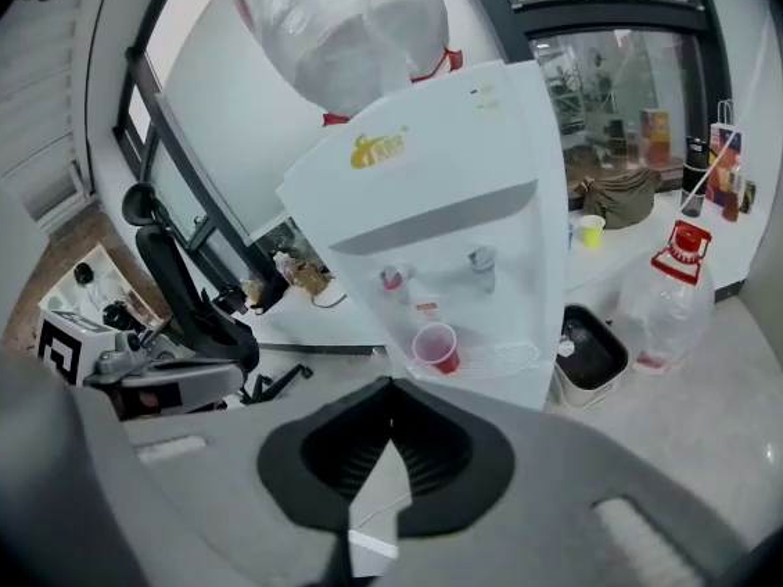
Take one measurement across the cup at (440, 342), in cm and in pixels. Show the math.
True size ≈ 7.2 cm
Opposite edges: (430, 365), (449, 326)
Apparent size = √((449 − 430)² + (365 − 326)²) = 43 px
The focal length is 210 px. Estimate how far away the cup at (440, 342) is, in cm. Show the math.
Distance from the camera = focal length × true size ÷ apparent size = 210 × 7.2 ÷ 43 = 35.2 cm
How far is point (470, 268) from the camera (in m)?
0.267
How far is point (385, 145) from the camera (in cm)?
16.7
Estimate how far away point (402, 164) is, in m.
0.175
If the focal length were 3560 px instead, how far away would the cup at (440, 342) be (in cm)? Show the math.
Distance from the camera = focal length × true size ÷ apparent size = 3560 × 7.2 ÷ 43 = 596.1 cm
